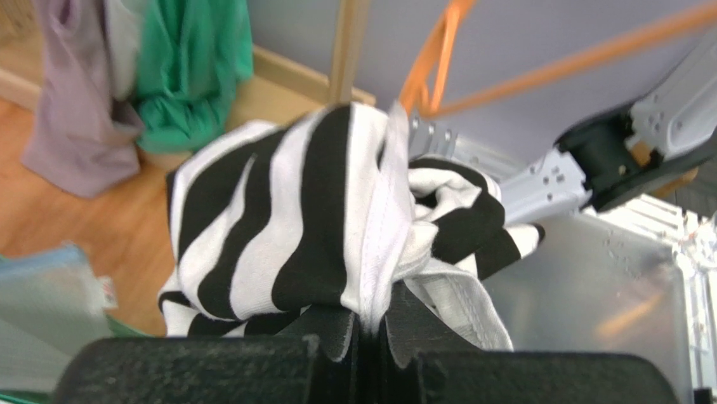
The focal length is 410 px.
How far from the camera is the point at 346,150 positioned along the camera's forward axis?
0.118m

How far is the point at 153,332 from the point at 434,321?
49.2 centimetres

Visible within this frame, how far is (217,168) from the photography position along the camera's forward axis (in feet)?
0.480

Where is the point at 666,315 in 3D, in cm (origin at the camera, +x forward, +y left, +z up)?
(60.0, -46.9, -17.2)

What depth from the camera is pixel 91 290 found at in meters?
0.320

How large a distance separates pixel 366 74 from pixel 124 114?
0.355 metres

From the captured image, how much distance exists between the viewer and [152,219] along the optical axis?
1.819ft

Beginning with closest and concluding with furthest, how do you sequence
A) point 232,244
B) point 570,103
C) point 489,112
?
point 232,244
point 570,103
point 489,112

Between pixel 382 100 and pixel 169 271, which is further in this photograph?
pixel 382 100

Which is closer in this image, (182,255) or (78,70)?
(182,255)

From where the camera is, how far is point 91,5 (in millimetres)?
354

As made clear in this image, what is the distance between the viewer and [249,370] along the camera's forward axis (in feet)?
0.107

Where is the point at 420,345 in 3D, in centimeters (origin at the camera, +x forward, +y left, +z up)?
(7.3, -1.1, -2.6)

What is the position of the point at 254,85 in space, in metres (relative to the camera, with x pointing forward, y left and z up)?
(0.680, 0.168, 0.189)

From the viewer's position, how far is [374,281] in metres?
0.099

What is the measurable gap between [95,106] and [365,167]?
43.0cm

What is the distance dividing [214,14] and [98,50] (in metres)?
0.113

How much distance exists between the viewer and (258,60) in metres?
0.669

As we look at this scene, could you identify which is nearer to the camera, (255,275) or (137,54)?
(255,275)

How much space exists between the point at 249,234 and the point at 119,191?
1.733ft

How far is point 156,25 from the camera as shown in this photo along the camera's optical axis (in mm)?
372

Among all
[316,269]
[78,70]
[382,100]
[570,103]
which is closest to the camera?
[316,269]

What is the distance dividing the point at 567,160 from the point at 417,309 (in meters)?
0.371
